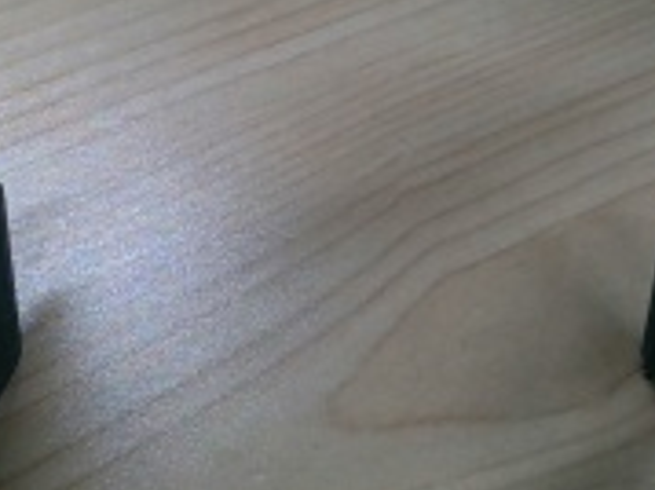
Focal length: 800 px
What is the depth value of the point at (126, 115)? I'd estimate 115 mm.
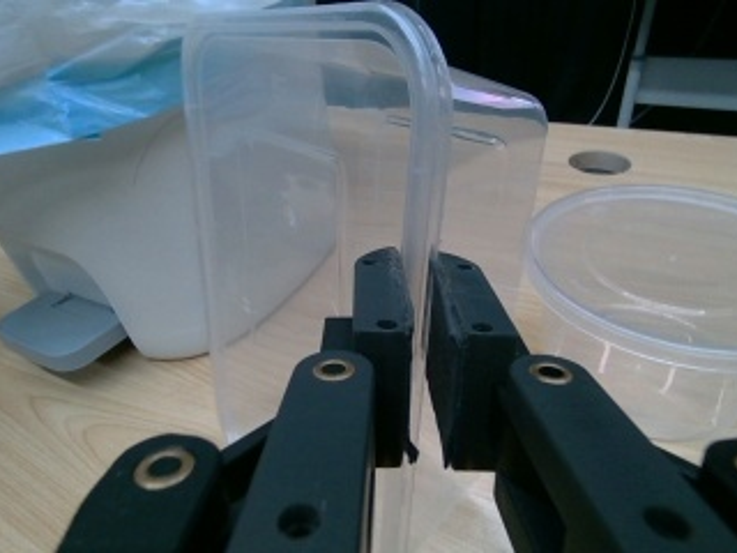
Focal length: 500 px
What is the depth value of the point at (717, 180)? I'd estimate 378 mm.
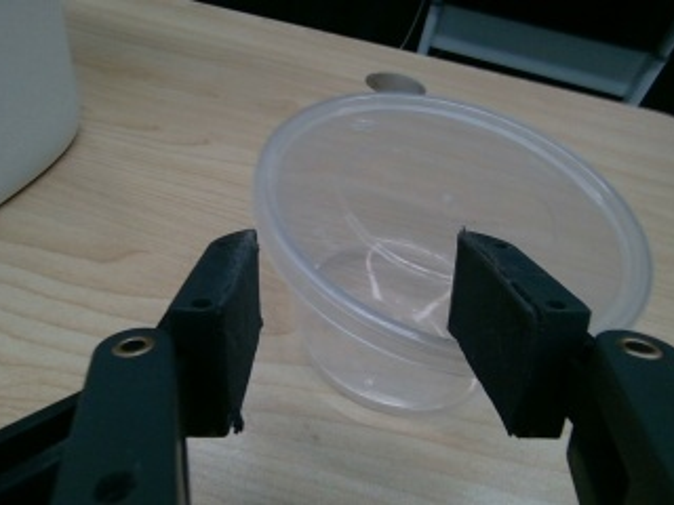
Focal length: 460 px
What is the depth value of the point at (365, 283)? I'd estimate 198 mm.
